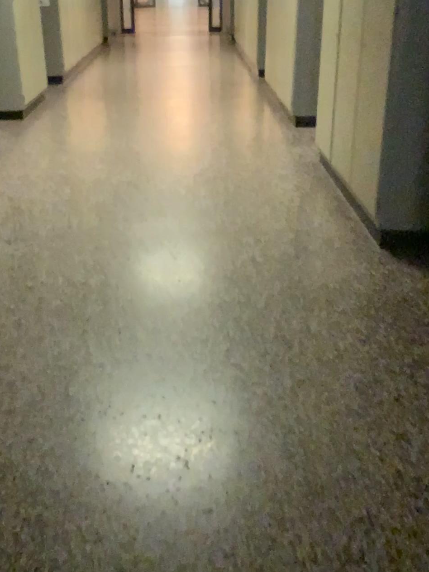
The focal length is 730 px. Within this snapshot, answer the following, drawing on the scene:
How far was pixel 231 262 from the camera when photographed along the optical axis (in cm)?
366

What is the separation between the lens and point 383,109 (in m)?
3.57

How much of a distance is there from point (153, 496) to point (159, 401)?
499mm

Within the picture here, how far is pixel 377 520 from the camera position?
197 cm

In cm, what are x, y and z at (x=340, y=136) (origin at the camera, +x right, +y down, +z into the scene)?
(77, -92, 450)

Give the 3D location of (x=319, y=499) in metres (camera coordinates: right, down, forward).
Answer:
(0.29, 0.59, 2.04)

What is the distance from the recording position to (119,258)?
370cm

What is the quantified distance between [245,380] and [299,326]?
0.48 metres

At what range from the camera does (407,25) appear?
11.1ft

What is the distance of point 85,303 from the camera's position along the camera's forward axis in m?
3.21

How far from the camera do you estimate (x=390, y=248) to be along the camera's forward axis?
12.4 ft

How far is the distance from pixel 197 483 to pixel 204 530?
0.65 feet

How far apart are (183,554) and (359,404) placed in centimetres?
90

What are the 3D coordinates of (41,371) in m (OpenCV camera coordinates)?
(-0.64, 0.32, 2.68)

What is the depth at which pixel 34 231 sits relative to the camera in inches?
161

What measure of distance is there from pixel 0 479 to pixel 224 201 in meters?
2.81

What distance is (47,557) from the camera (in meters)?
1.83
